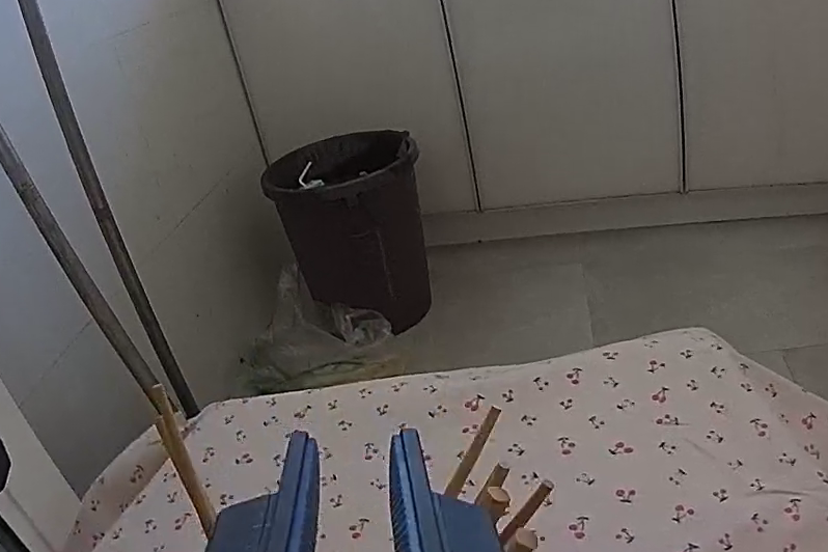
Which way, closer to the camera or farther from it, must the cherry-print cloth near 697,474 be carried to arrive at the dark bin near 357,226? farther
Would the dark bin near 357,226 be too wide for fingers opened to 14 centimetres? yes
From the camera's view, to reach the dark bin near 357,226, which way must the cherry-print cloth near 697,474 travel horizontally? left
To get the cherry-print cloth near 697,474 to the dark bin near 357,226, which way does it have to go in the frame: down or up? up
